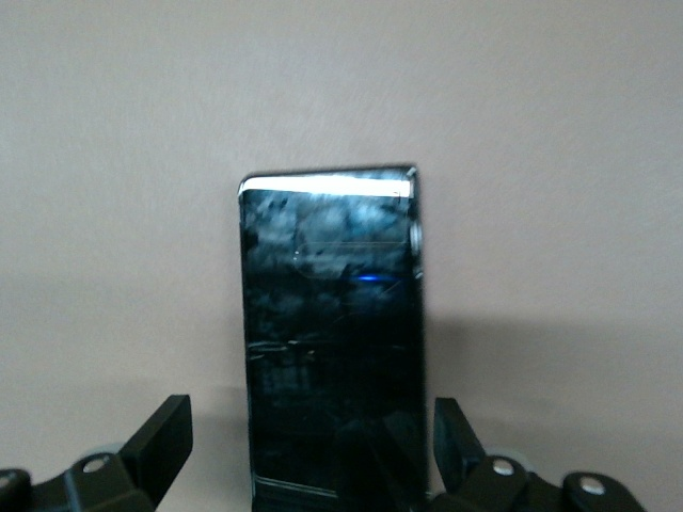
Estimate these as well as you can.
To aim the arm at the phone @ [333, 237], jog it one centimetre right and seven centimetres up.
